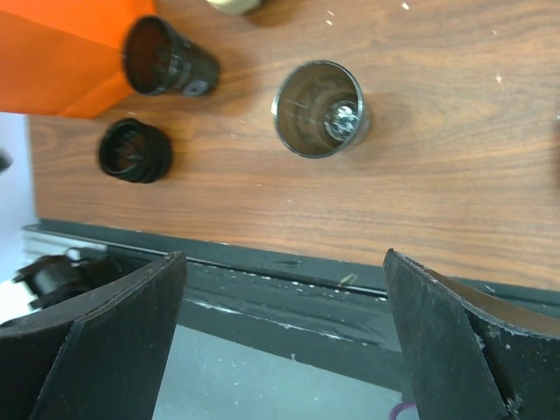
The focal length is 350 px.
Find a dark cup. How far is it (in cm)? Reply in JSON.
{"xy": [162, 61], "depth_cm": 44.4}
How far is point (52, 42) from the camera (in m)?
0.38
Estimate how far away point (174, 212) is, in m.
0.54
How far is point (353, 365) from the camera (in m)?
0.43
